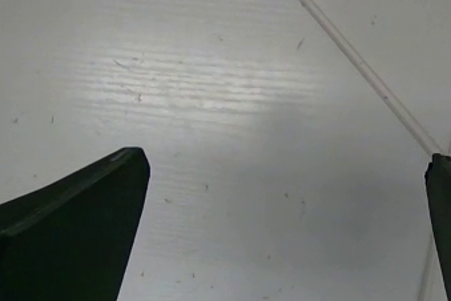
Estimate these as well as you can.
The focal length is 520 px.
- how much to nudge the hand left or right for the chopstick at x=333, y=27
- Close to 2.3 centimeters to the right.
- The chopstick at x=333, y=27: how far in front of the fingers, along the direction the hand points?
- 17.5 centimeters in the pointing direction.
